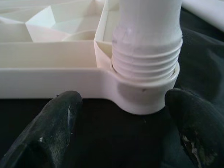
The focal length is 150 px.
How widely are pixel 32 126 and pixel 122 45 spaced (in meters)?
0.06

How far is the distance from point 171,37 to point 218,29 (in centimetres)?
19.8

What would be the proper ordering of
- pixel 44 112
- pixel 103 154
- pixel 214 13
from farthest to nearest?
pixel 214 13
pixel 103 154
pixel 44 112

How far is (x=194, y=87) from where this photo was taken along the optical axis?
136 mm

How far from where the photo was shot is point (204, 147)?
0.06 metres

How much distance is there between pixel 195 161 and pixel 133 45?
0.211 feet

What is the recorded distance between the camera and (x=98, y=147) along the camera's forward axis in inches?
3.96

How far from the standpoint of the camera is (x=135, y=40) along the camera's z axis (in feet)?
0.27

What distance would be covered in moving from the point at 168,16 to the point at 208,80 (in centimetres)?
9.8

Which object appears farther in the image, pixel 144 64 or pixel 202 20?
pixel 202 20

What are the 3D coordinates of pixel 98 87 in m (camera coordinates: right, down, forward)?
(-0.011, 0.003, 0.117)

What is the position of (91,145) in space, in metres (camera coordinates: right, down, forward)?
(-0.014, 0.042, 0.102)

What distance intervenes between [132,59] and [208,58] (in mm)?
125

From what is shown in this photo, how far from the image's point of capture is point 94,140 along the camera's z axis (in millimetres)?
104

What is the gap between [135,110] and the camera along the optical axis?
4.57 inches

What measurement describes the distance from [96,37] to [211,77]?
0.12 m

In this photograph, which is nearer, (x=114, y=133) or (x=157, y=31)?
(x=157, y=31)

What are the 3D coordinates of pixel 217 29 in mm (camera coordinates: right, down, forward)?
(160, -83, 223)

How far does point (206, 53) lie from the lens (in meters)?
0.17

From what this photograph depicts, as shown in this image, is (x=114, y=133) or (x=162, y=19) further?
(x=114, y=133)

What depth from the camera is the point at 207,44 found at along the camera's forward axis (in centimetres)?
18.5

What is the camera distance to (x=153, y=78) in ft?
0.31

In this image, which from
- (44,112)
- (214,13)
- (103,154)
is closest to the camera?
(44,112)
